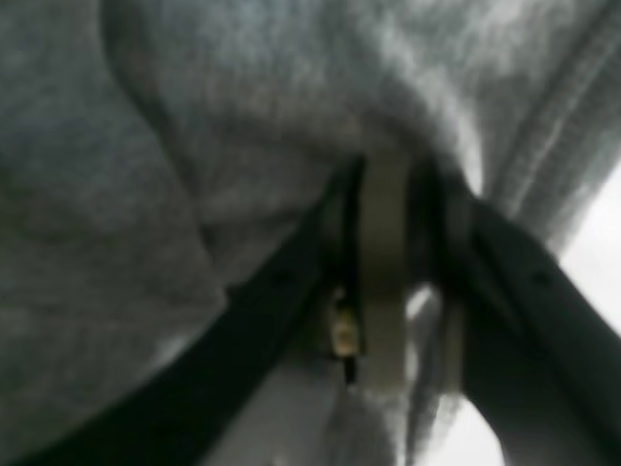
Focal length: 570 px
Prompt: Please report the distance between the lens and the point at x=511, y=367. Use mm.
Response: 74 mm

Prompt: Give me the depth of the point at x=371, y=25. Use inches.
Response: 4 in

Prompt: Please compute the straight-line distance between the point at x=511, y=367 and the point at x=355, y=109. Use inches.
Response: 2 in

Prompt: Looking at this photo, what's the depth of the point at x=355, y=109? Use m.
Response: 0.11 m

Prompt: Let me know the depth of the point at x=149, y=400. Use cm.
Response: 6 cm

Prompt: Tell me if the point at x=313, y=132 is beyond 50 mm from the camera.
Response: yes

